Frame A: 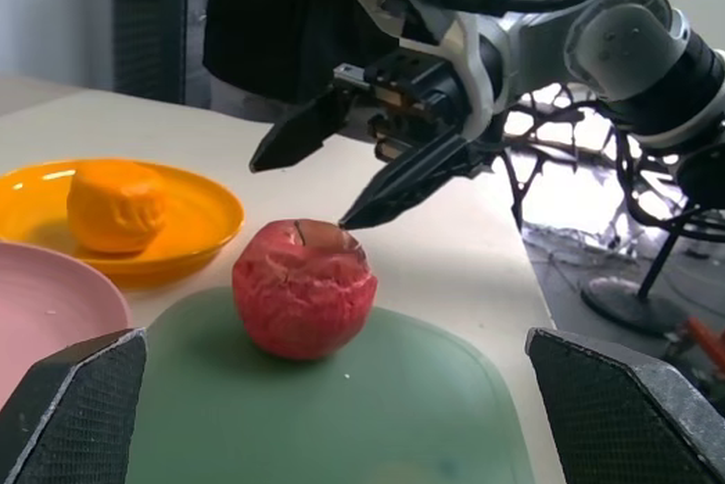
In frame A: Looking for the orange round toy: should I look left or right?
left
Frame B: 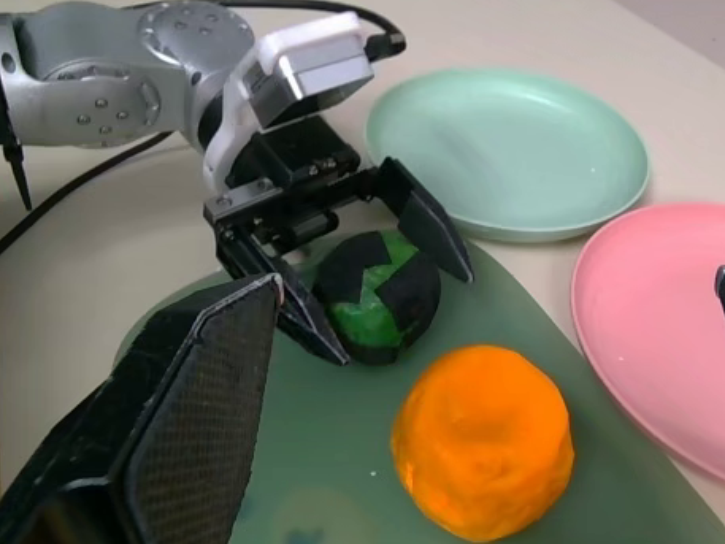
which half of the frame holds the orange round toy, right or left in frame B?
right
